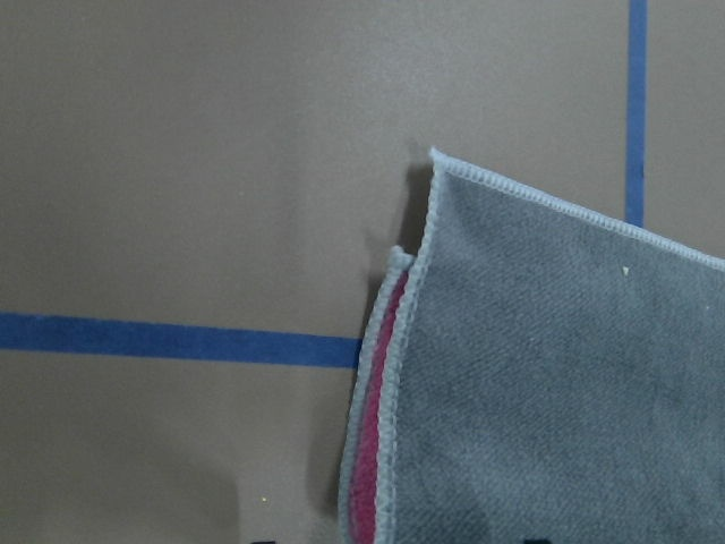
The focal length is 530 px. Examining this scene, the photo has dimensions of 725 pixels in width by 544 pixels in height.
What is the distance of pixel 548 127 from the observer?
8.07 inches

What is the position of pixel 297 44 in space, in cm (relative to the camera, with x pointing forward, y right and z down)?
(17.4, -2.1, -7.6)

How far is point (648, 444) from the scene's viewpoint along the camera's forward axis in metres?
0.205

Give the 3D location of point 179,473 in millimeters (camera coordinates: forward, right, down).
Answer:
(155, -54, 59)

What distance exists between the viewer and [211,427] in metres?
0.159

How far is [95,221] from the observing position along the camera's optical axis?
152 millimetres

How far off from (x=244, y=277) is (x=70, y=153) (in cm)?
6.0

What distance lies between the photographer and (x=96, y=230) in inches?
5.96

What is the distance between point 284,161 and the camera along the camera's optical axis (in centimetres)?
17.0

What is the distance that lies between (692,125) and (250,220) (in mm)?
198

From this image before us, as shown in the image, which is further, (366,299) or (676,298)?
(676,298)

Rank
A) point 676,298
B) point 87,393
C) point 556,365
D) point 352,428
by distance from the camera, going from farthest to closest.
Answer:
1. point 676,298
2. point 556,365
3. point 352,428
4. point 87,393

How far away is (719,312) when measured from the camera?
0.229 meters

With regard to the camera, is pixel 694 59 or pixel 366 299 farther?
pixel 694 59

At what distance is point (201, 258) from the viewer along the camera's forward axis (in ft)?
0.526

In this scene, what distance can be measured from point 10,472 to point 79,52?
0.119m

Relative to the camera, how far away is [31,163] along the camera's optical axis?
147mm

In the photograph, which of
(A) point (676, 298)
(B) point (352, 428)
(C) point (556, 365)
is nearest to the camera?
(B) point (352, 428)

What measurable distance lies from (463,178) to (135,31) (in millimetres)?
115

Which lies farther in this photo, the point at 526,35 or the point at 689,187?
the point at 689,187

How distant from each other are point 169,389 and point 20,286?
0.162 feet

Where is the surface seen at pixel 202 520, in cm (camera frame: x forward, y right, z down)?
(15.7, -4.8, 7.4)

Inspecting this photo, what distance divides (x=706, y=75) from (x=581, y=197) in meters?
0.094
